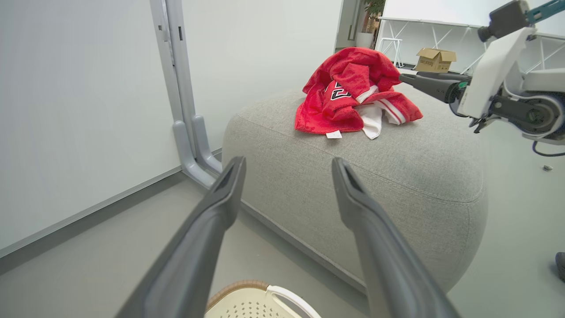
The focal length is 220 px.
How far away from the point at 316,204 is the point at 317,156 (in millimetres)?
89

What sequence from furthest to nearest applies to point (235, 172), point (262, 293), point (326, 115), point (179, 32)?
point (179, 32)
point (326, 115)
point (262, 293)
point (235, 172)

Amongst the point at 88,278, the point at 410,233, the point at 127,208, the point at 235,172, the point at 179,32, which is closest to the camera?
the point at 235,172

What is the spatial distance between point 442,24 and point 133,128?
386.9 centimetres

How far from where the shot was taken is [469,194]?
12.39 inches

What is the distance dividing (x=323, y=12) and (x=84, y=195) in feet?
4.02

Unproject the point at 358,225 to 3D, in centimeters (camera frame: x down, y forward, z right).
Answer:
(2.6, 7.8, 2.7)

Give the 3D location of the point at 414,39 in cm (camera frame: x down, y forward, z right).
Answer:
(-169.7, 318.2, 196.4)

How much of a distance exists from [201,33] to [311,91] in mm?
411

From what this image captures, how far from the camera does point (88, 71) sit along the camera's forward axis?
1.503 feet

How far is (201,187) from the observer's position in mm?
758

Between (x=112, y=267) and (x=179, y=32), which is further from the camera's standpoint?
(x=179, y=32)

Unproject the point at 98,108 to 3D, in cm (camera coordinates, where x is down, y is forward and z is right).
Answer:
(-10.3, 49.8, -44.1)

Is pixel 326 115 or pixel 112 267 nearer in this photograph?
pixel 326 115

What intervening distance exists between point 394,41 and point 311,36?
3102 mm

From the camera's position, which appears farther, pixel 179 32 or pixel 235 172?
pixel 179 32

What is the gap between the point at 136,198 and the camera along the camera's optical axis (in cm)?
69.4

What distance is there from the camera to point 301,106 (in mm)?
438

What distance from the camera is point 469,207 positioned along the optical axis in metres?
0.31

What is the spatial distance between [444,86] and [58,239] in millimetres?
908

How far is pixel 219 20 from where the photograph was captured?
2.178 ft

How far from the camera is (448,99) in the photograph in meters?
0.26

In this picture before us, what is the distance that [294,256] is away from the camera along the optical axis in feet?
1.84
